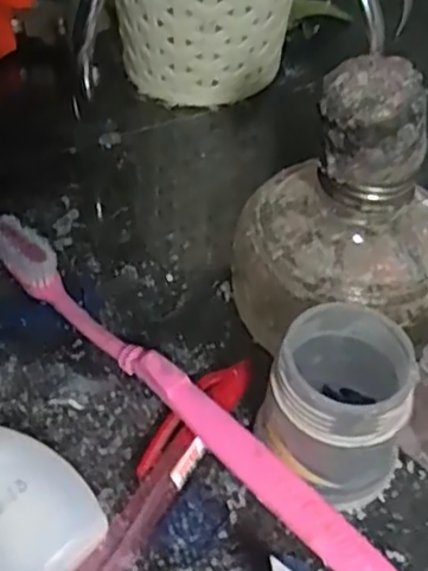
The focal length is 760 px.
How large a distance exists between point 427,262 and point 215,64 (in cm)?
15.6

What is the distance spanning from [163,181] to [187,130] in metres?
0.030

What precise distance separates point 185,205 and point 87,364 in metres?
0.152

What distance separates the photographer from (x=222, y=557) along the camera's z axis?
22.9cm

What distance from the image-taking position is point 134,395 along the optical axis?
0.857 ft

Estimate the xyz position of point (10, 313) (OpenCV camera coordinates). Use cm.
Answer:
(-7.5, 1.0, 27.8)

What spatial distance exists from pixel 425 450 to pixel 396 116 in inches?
4.29

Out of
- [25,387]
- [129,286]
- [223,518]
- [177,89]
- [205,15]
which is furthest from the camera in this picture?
[177,89]

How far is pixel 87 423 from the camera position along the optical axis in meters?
0.253

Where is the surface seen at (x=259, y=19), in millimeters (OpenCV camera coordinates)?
(21, -121, 337)

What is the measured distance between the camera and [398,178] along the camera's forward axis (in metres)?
0.227

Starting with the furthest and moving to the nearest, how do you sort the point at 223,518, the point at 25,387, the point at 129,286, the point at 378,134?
the point at 129,286, the point at 25,387, the point at 223,518, the point at 378,134

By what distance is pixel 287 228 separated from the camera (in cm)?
25.0

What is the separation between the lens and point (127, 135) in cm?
35.3

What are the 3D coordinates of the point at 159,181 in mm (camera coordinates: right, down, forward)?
(-27, -52, 378)

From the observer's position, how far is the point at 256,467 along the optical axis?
0.752 ft

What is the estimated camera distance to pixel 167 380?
0.243 metres

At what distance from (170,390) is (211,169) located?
0.177 metres

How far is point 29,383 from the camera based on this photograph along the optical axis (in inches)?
10.35

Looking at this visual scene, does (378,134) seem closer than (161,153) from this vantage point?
Yes

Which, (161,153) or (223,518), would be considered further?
(161,153)

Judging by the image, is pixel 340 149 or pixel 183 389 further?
pixel 183 389
